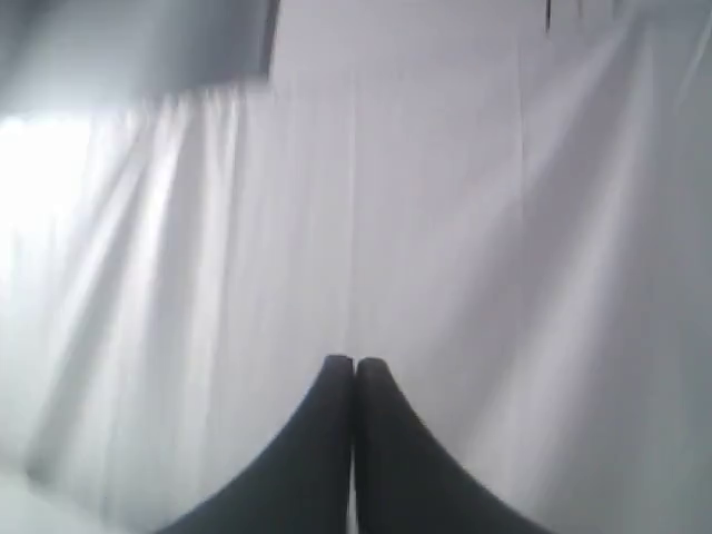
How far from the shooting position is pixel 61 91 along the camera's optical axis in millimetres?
779

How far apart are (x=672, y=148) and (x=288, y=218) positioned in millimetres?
334

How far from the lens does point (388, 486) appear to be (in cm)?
6.8

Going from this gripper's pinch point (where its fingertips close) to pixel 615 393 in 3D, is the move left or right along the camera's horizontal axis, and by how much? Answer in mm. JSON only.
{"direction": "right", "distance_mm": 182}

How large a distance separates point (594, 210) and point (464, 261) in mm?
106

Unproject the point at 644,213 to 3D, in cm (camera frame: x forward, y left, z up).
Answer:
(40.5, -21.2, 2.3)

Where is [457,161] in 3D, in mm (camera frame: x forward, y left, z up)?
(468, -88, 70)

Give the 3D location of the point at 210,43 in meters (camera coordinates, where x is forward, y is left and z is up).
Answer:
(0.649, 0.170, 0.235)

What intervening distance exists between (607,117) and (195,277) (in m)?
0.43

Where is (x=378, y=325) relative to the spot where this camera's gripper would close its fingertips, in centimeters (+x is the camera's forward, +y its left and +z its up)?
(36.4, -1.9, -3.8)

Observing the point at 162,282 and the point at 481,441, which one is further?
the point at 162,282

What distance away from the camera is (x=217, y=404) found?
563mm

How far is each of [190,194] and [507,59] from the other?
1.209 feet

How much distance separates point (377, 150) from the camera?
0.51 meters

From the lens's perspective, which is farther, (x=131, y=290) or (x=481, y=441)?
(x=131, y=290)

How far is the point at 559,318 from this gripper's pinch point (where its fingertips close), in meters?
0.34

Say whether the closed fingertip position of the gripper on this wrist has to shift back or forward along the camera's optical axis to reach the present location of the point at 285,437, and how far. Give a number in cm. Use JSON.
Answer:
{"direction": "back", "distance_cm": 3.6}

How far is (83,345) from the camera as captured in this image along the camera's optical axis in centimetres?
69.0

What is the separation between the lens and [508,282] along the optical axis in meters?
0.44

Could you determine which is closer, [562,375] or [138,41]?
[562,375]

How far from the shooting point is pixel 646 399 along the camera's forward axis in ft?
1.25

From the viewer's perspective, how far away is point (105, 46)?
2.460 ft

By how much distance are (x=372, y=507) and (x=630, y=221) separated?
402 millimetres

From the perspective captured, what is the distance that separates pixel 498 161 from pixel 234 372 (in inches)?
12.94

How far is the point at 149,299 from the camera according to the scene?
63.0 centimetres
